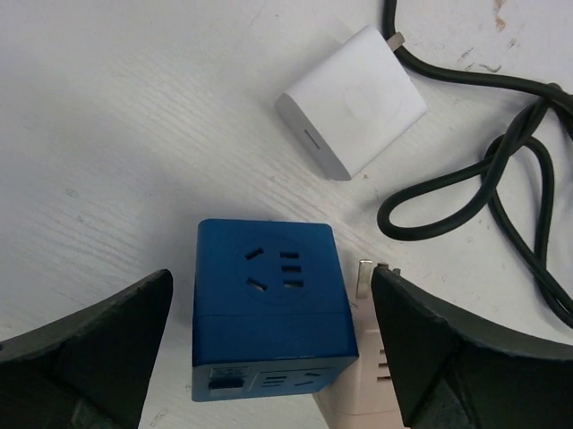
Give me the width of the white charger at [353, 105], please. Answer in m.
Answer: 0.062 m
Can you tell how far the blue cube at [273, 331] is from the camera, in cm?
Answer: 12.5 cm
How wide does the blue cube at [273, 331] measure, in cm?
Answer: 5.9 cm
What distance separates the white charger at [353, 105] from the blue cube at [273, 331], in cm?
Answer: 11.0 cm
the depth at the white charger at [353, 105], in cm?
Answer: 16.7 cm
